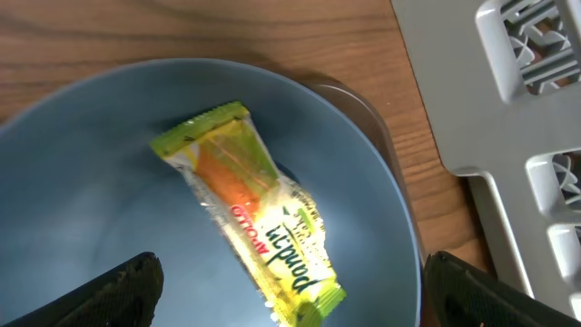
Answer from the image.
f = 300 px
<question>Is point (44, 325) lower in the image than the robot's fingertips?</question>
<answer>Yes.</answer>
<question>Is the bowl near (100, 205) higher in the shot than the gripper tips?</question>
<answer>Yes.</answer>
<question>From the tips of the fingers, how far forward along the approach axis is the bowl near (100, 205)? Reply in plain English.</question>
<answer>Around 5.4 centimeters to go.</answer>
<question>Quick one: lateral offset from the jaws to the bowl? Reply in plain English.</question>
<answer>Roughly 9.8 centimeters to the left for the bowl.</answer>
